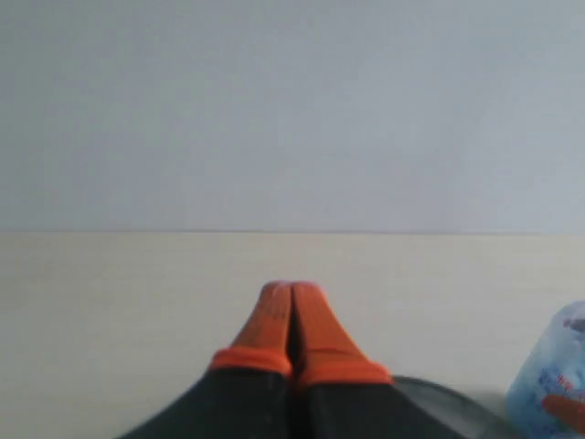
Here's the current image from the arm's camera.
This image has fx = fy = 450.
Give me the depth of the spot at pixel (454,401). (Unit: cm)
48.0 centimeters.
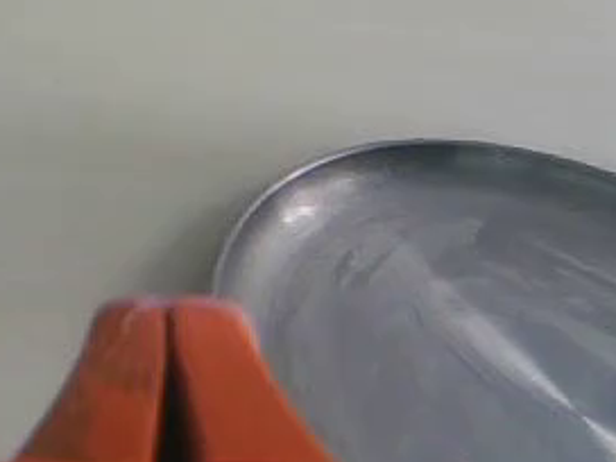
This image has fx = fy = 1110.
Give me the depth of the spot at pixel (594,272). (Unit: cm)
44.6 centimeters.
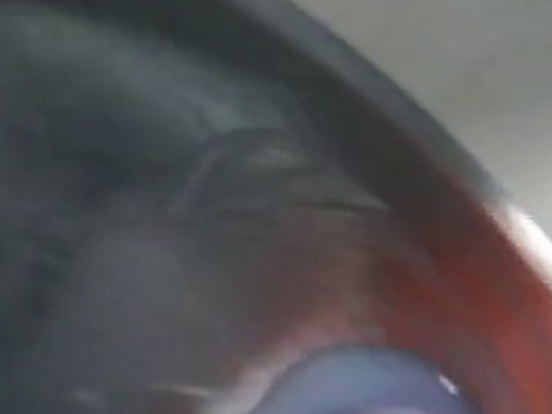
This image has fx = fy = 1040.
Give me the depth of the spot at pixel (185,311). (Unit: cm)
11.7 centimeters.
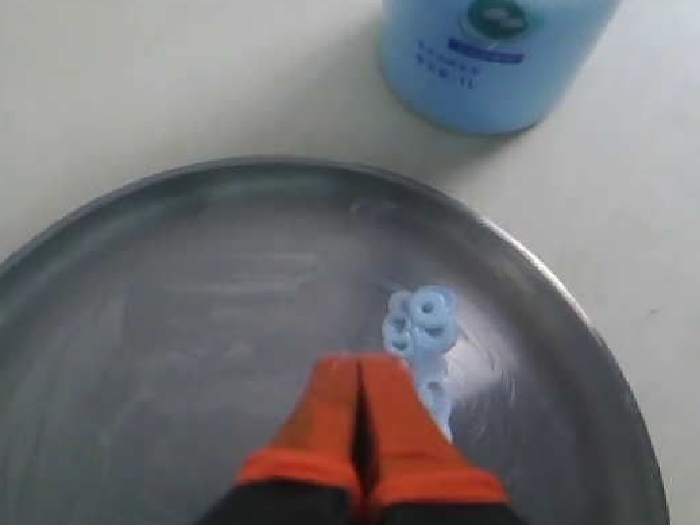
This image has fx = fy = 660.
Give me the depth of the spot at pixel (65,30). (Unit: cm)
29.6 centimeters.
